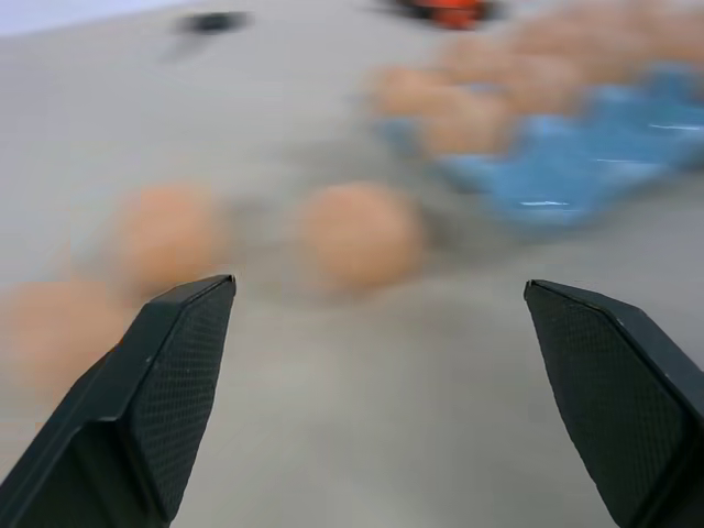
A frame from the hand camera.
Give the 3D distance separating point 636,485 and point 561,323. The distance is about 1.2 in.
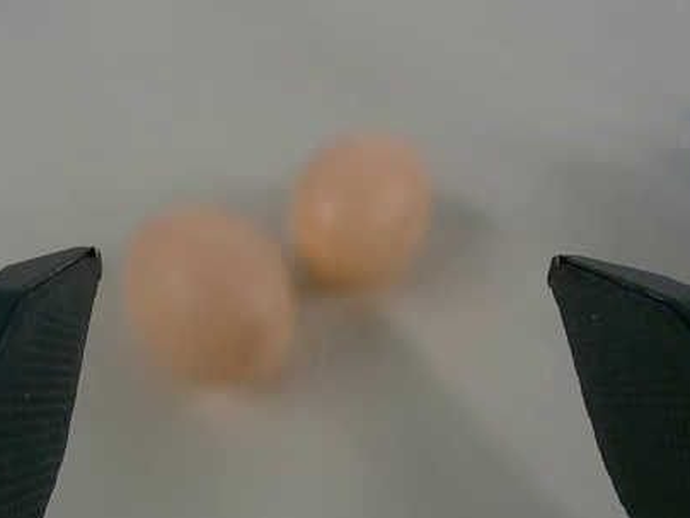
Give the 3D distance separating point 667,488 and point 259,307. The distance is about 4.4 in.
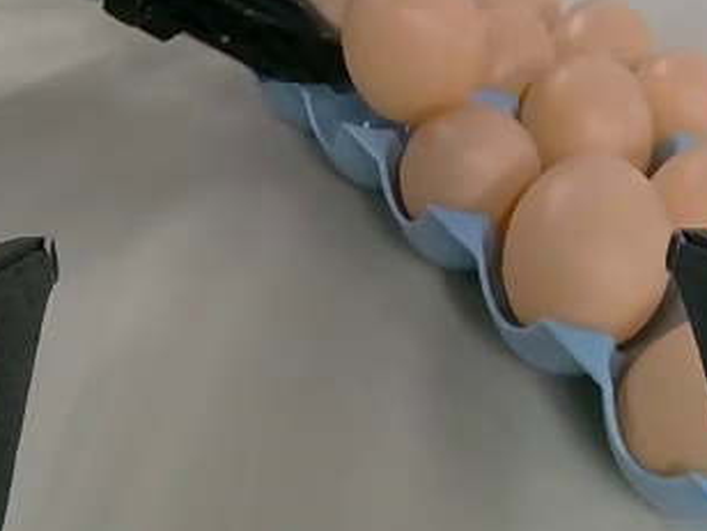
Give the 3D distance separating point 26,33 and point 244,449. The distance is about 9.7 in.
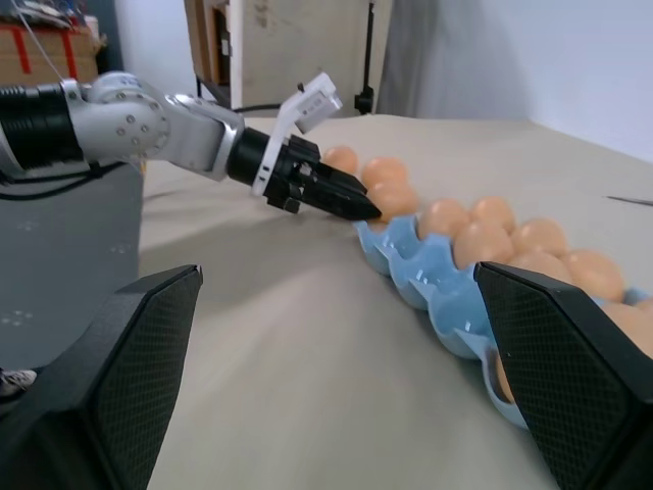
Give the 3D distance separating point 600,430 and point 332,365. The distance is about 7.2 in.
